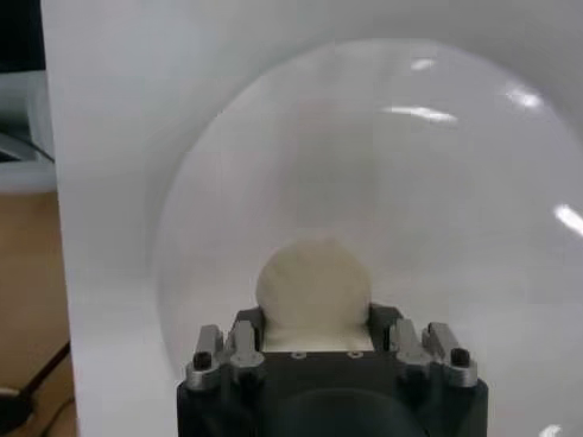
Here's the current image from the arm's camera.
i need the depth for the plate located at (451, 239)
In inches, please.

Around 10.8 inches.

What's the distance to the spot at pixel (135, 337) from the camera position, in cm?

Around 27.5 centimeters.

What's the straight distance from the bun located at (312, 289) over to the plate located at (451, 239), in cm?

Around 12.0 centimeters.

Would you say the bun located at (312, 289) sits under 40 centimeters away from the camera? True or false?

True.

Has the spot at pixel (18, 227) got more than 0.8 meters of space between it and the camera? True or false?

True.

